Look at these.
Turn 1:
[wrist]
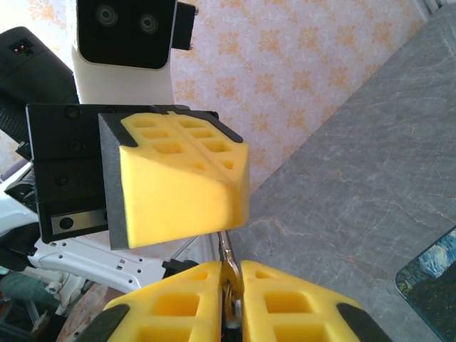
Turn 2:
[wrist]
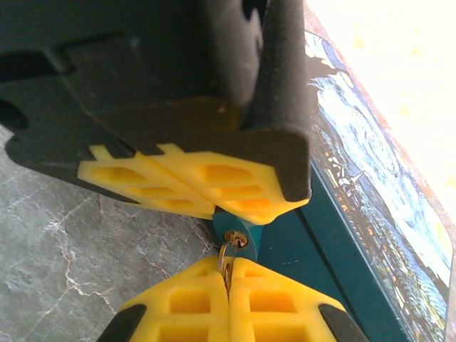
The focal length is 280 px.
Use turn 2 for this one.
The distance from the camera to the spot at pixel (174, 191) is 0.063 meters.
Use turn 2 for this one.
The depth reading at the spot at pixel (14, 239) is 0.111 meters.
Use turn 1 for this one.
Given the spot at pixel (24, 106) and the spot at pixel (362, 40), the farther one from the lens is the spot at pixel (362, 40).
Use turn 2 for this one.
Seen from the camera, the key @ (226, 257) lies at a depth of 0.090 meters.
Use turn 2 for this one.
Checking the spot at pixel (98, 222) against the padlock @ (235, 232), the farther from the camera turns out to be the spot at pixel (98, 222).
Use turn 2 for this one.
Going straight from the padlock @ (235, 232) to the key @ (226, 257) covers 0.009 meters.
